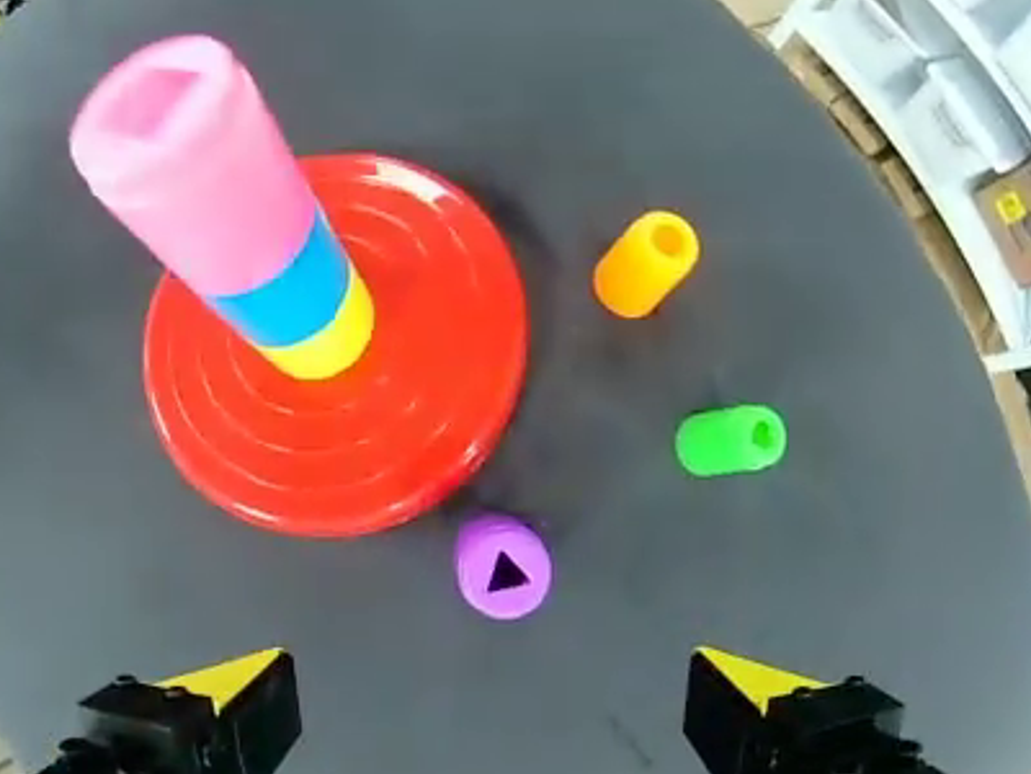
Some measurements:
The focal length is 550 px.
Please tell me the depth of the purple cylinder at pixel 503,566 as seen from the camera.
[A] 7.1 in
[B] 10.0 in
A
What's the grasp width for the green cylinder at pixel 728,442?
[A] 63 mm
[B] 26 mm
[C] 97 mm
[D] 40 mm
B
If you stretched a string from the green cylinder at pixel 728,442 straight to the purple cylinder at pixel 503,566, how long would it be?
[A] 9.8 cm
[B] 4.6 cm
A
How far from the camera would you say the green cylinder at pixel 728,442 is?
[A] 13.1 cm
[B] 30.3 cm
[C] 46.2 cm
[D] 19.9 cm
D
